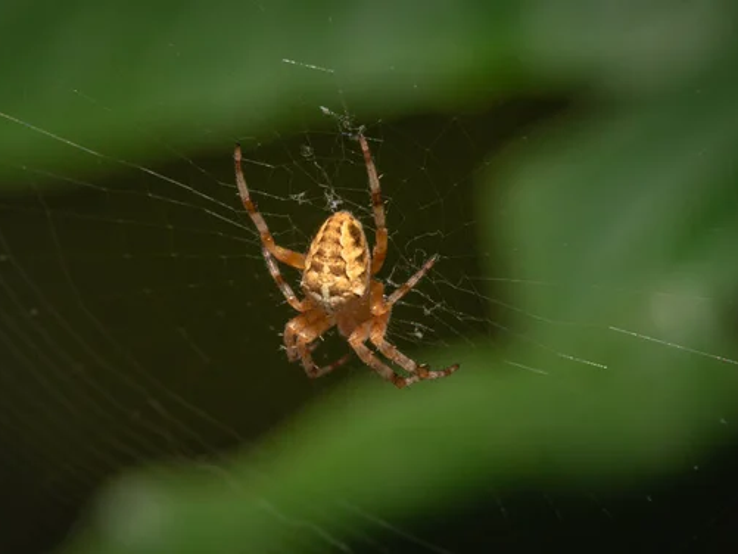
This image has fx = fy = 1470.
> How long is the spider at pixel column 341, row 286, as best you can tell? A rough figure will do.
1 inch
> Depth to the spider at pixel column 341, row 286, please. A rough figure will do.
5 inches
